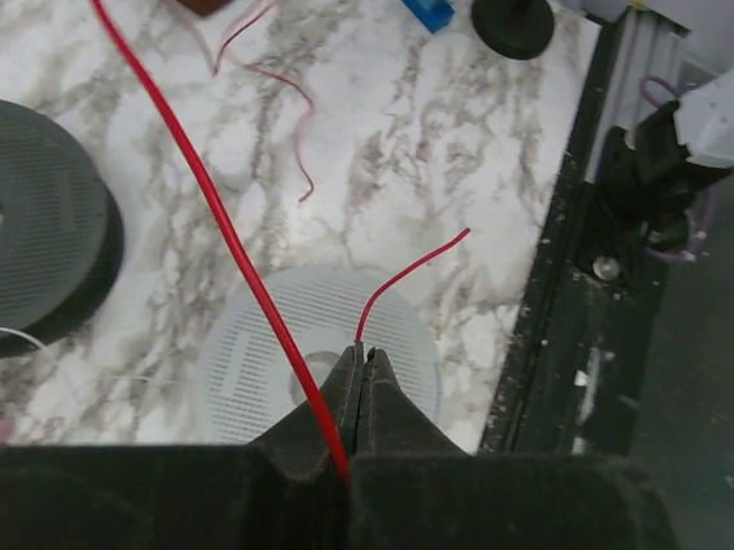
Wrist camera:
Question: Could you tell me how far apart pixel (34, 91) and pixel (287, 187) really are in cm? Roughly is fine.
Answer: 25

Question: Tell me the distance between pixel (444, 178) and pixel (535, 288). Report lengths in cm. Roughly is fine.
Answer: 16

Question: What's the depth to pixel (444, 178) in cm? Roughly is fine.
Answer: 56

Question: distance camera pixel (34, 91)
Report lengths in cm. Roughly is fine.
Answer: 50

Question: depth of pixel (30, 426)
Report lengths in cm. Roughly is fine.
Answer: 42

